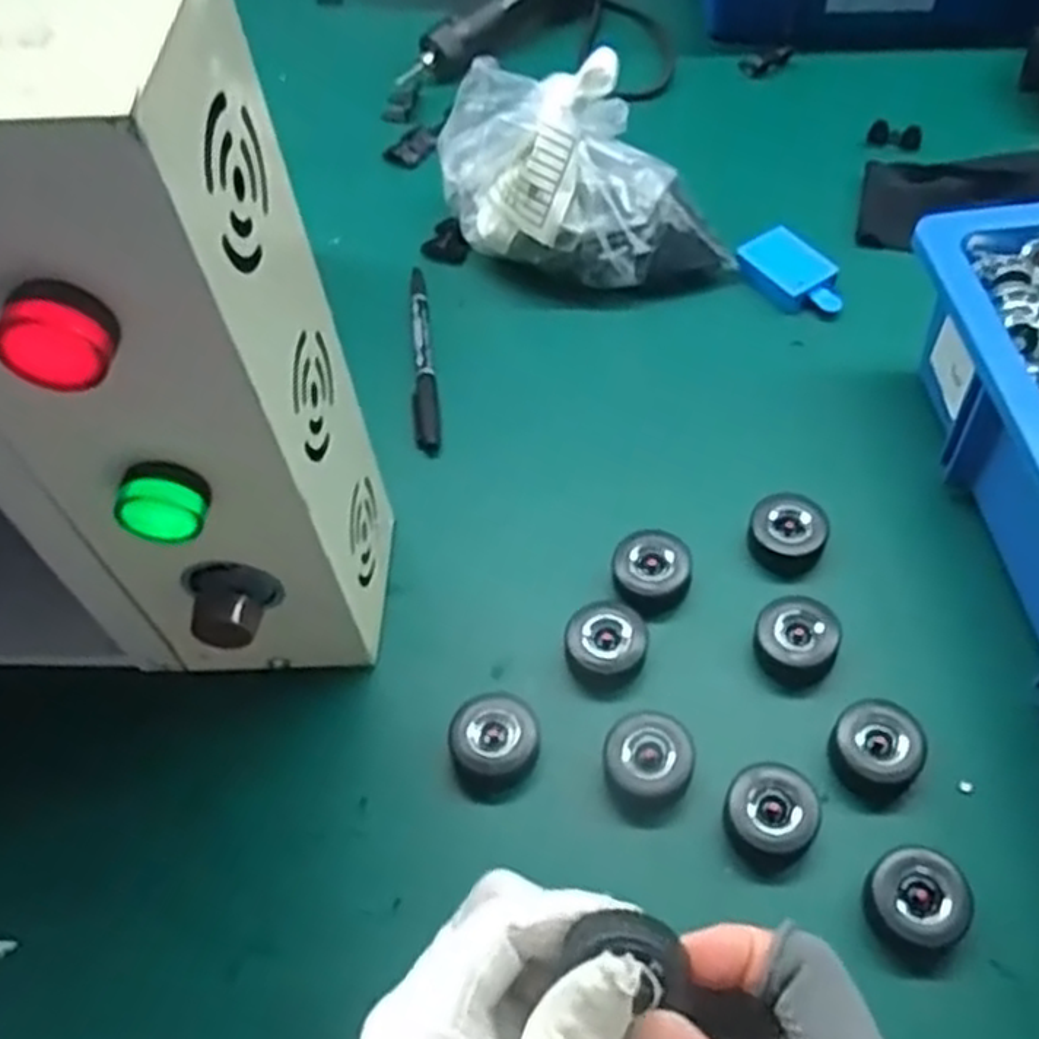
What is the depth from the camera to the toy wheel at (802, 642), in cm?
44.3
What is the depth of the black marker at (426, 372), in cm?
55.5
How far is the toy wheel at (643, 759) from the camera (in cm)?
41.3
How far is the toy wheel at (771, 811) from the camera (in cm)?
39.7
